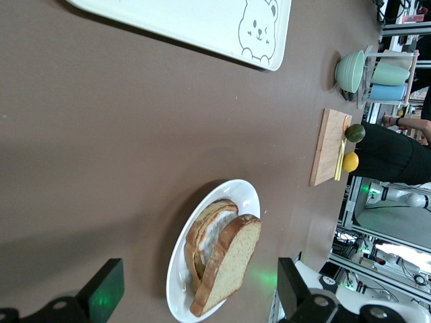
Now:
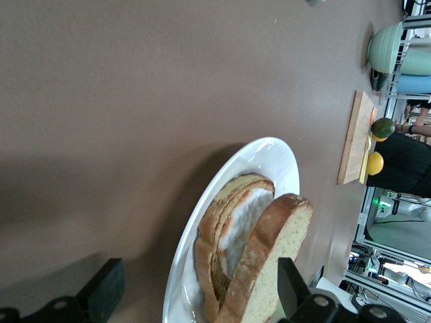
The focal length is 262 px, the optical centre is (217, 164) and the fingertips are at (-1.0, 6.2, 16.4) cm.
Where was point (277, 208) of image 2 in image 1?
[231, 227]
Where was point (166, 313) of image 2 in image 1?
[168, 287]
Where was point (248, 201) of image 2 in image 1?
[217, 220]
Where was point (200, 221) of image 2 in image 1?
[187, 234]
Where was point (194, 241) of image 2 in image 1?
[184, 245]
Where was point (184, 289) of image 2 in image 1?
[179, 273]
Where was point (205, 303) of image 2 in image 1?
[193, 281]
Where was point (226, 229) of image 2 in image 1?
[203, 238]
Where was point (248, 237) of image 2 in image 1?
[216, 242]
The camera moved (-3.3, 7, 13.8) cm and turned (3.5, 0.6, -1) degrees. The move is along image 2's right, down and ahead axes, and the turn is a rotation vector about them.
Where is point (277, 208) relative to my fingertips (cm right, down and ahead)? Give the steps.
Match in image 1: (231, 227)
Lens distortion: small
With the camera's turn undone = (231, 227) rotated by (-3.5, -0.6, 1) degrees = (227, 244)
Shift in x = 227 - 277 = -50 px
Pixels from centre = 227 - 217 = 10 px
Depth = (focal length * move right - pixels from centre * move ahead) / shift = (262 * (-3.3) - 10 * 13.8) / (-50) = (-864.6 - 138) / (-50) = -1002.6 / (-50) = 20.1 cm
Right of the camera = (x - centre x) * depth / focal length = (277 - 217) * 20.1 / 262 = 4.6 cm
Down from the camera = (y - centre y) * depth / focal length = (208 - 164) * 20.1 / 262 = 3.4 cm
From the fingertips = (right, down, depth) - fingertips = (4.6, 3.4, 20.1) - (-1.0, 6.2, 16.4) = (5.6, -2.8, 3.7) cm
Between the fingers? no
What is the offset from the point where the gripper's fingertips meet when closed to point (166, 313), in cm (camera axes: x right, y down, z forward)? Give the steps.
Match in image 1: (168, 287)
Lens distortion: small
With the camera's turn undone = (168, 287) rotated by (-3.5, -0.6, 1) degrees = (161, 306)
Shift in y = 306 - 313 = -7 px, too small to triangulate
Estimated depth: about 16.2 cm
Right of the camera = (x - centre x) * depth / focal length = (166 - 217) * 16.2 / 262 = -3.2 cm
Down from the camera = (y - centre y) * depth / focal length = (313 - 164) * 16.2 / 262 = 9.2 cm
From the fingertips = (right, down, depth) - fingertips = (-3.2, 9.2, 16.2) - (-1.0, 6.2, 16.4) = (-2.2, 3.0, -0.2) cm
Between the fingers? no
